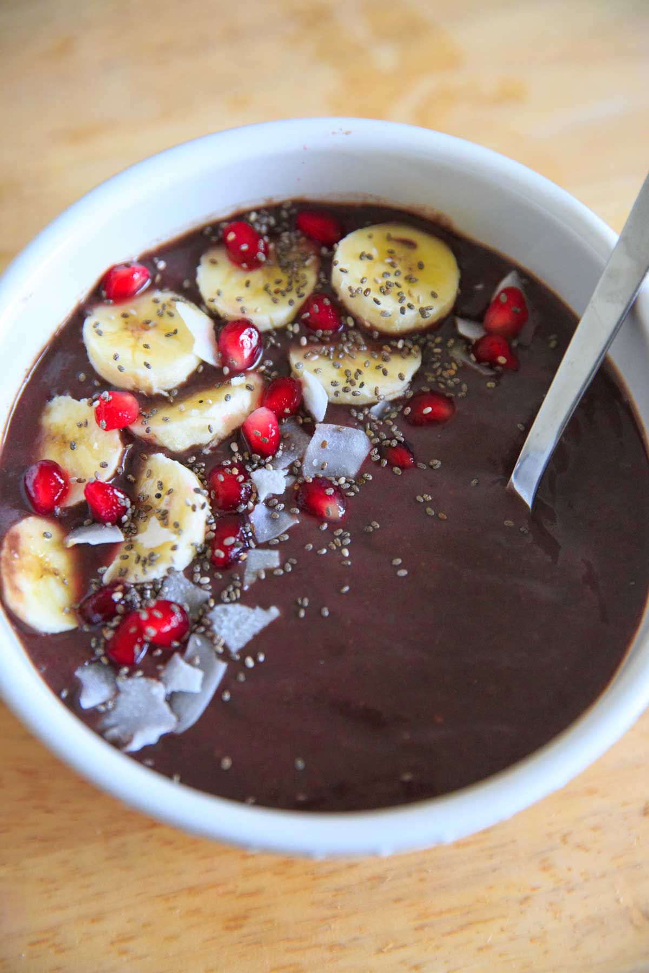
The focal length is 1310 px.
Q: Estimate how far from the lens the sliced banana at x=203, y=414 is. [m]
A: The depth is 0.288 m.
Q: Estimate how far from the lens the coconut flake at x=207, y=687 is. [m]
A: The depth is 0.265 m.
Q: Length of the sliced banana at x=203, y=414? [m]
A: That's around 0.029 m.
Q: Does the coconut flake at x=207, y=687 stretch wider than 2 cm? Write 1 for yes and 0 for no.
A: 0
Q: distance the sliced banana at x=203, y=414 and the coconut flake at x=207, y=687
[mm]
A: They're about 61 mm apart.
